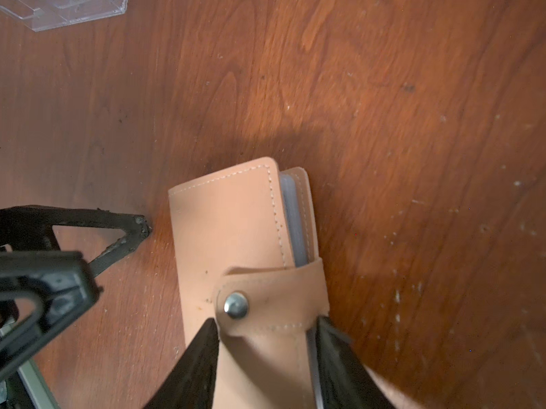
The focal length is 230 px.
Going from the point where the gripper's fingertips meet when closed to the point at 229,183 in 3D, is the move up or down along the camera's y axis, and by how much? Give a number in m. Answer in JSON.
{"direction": "up", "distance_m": 0.057}

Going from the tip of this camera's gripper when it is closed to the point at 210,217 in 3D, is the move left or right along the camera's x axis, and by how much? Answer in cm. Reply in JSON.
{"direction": "left", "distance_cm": 2.6}

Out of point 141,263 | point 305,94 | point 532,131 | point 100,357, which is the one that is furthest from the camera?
point 100,357

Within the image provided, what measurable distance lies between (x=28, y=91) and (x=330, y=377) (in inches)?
16.64

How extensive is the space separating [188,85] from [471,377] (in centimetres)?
18.8

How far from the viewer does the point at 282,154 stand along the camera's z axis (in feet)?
0.377

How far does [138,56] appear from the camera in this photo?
169 mm

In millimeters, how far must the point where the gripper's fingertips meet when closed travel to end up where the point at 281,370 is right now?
17

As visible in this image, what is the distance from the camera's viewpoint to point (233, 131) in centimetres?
12.9

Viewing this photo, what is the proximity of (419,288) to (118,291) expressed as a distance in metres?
0.211

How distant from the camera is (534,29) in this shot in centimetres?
7.3

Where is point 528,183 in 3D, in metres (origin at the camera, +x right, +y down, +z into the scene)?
(0.082, -0.006, 0.075)

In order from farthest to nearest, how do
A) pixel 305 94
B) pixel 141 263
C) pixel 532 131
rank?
pixel 141 263, pixel 305 94, pixel 532 131

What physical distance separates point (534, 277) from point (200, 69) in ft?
0.574

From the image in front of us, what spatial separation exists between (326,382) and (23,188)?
406 millimetres

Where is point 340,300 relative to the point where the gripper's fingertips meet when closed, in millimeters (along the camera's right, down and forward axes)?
(31, -9, 7)

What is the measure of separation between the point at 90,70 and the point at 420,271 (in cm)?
28.6

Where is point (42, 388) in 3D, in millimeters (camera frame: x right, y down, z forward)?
(-266, 198, 262)

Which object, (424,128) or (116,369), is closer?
(424,128)

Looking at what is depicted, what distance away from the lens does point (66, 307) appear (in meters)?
0.085

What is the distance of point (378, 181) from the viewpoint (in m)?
0.095

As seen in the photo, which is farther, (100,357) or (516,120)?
(100,357)

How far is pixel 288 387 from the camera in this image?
0.264 feet

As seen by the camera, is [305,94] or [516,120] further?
[305,94]

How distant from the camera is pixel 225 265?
0.094m

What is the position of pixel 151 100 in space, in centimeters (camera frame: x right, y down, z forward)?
(-8.7, -7.0, 16.2)

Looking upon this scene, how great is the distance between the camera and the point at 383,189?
9.5cm
